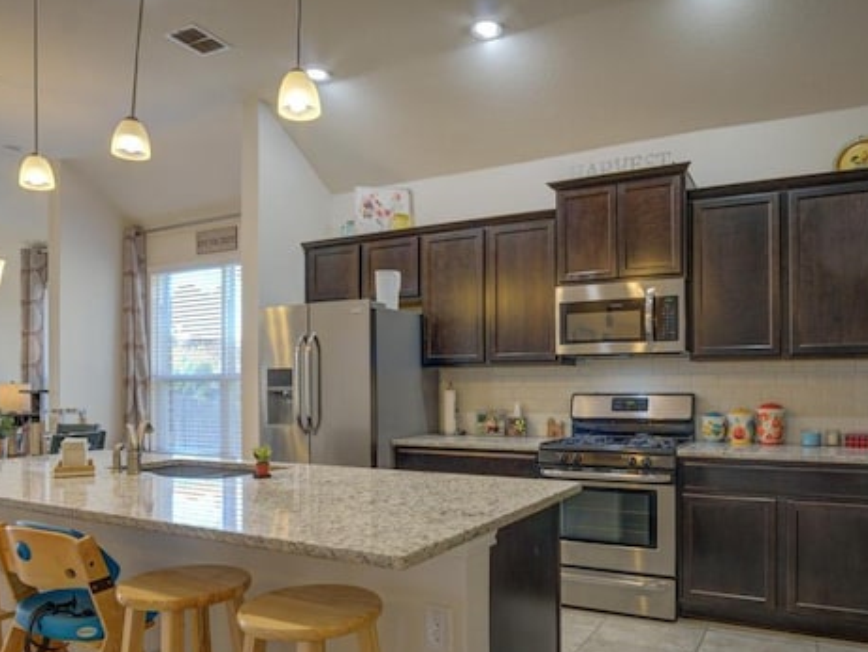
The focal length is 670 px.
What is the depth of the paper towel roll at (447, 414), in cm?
482.6
